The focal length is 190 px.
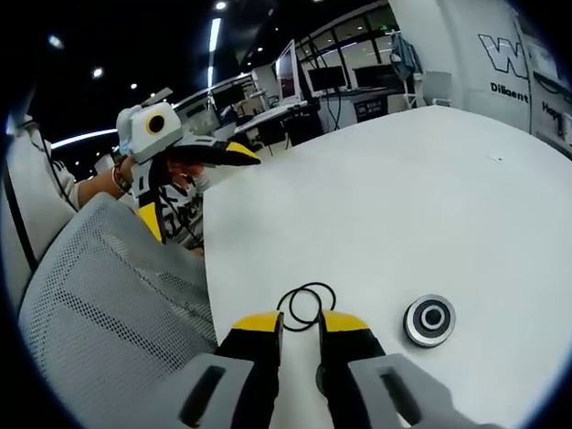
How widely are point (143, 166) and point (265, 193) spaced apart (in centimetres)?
22.8

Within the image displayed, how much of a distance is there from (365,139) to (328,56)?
4.317 metres

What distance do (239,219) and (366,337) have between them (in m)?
0.284

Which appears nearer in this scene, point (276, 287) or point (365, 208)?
point (276, 287)

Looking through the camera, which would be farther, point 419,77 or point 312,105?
point 419,77

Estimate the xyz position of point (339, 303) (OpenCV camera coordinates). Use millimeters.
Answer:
(47, 79, 154)

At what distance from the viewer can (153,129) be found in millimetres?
179

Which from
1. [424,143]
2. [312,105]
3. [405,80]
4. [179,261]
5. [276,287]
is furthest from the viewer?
[405,80]

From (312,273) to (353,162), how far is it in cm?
25.7

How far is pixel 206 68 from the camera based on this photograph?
330.1cm

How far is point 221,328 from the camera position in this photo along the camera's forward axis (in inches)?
6.58

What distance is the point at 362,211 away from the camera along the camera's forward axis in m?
0.239

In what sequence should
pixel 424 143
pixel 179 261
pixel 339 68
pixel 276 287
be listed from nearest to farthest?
pixel 276 287 < pixel 179 261 < pixel 424 143 < pixel 339 68

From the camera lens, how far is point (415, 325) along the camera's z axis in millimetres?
97

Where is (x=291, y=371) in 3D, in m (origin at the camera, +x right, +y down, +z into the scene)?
(0.002, 0.124, 0.116)

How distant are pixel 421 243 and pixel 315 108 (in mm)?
671

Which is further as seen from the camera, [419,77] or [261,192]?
[419,77]

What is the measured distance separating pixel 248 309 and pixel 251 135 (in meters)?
3.864

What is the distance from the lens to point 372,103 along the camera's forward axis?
1699 mm

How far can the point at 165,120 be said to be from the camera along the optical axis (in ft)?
0.625

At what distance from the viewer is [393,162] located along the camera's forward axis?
317 millimetres

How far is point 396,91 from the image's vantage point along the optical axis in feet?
5.323

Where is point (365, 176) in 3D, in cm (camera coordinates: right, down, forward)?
(13.4, -6.5, 30.5)
